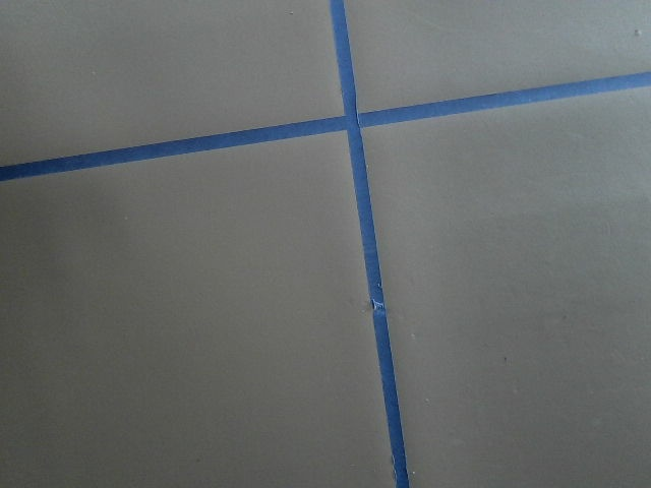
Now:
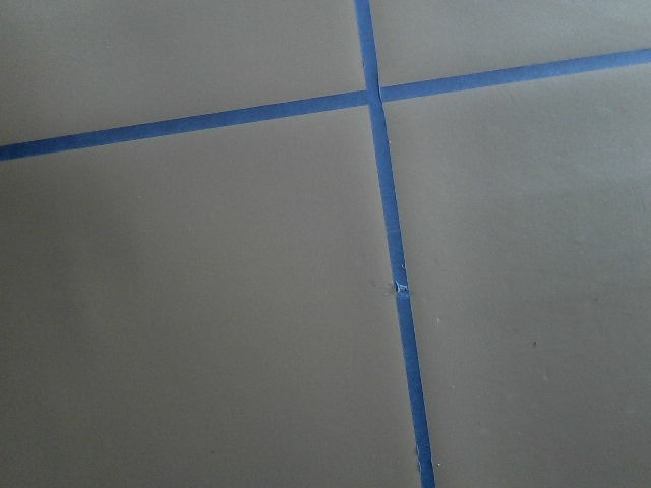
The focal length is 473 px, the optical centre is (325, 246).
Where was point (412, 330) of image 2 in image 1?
[388, 346]
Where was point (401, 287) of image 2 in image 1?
[377, 304]
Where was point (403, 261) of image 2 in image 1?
[379, 280]
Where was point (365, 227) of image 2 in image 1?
[344, 247]
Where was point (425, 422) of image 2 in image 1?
[400, 432]
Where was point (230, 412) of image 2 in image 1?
[214, 422]
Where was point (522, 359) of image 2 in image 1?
[493, 373]
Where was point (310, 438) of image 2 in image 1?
[291, 448]
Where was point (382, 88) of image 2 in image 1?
[360, 114]
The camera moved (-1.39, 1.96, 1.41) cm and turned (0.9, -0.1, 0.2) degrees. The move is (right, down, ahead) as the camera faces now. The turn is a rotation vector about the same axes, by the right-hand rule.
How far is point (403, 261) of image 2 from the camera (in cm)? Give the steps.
Match in image 1: (379, 280)
Lens distortion: small
Corrected for the turn = (379, 280) rotated by (-0.9, 0.1, -0.2) degrees = (380, 287)
Disparity in y = 287 − 261 = 26 px
Pixels from centre = 287 − 246 = 41 px
Depth = (focal length × move down − pixels from centre × move ahead) / disparity = (473 × 1.96 − 41 × 1.41) / 26 = (927.08 − 57.81) / 26 = 869.27 / 26 = 33.4 cm
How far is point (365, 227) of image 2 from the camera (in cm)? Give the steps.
Match in image 1: (344, 247)
Lens distortion: small
Corrected for the turn = (344, 247) rotated by (-0.9, 0.1, -0.2) degrees = (345, 254)
Disparity in y = 254 − 227 = 27 px
Pixels from centre = 254 − 246 = 8 px
Depth = (focal length × move down − pixels from centre × move ahead) / disparity = (473 × 1.96 − 8 × 1.41) / 27 = (927.08 − 11.28) / 27 = 915.8 / 27 = 33.9 cm
